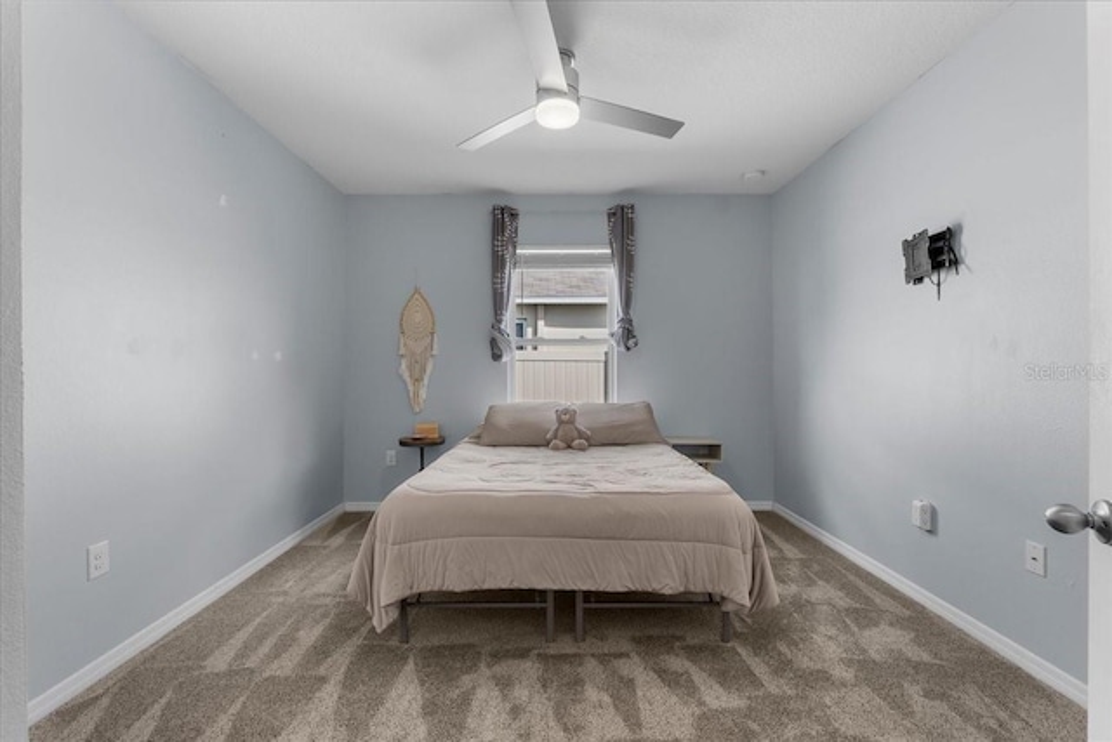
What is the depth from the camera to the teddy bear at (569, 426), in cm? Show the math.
Opposite edges: (568, 406), (568, 449)
True size across the view ≈ 28.2 cm
Apparent size = 449 - 406 = 43 px
Focal length ≈ 520 px
Depth = focal length · true size / apparent size = 520 · 28.2 / 43 = 341.0 cm
